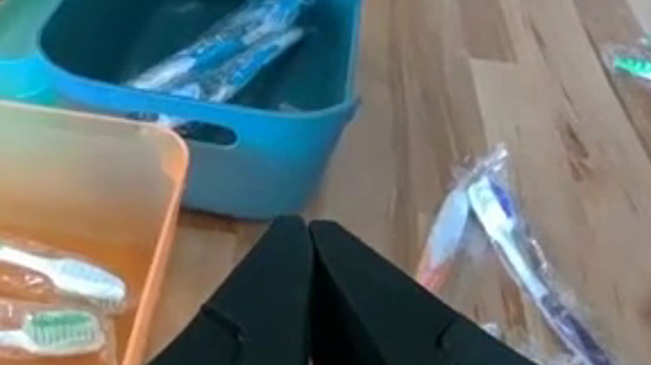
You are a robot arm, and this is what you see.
Input: Need depth of the spot at (563,338) from the camera. Use metres. Leave out the unit.
Output: 0.330
Input: Need depth of the spot at (640,177) from the camera. Use metres. Leave out the unit.
Output: 0.422
Input: Need depth of the spot at (164,123) from the camera. Use metres. Leave out the unit.
Output: 0.300
Input: Need depth of the spot at (377,361) from the camera. Use metres. Leave out the unit.
Output: 0.071
Input: Need depth of the spot at (527,300) from the camera. Use metres. Leave out the unit.
Output: 0.344
Input: Need depth of the spot at (62,153) from the camera. Use metres. Leave out the unit.
Output: 0.303
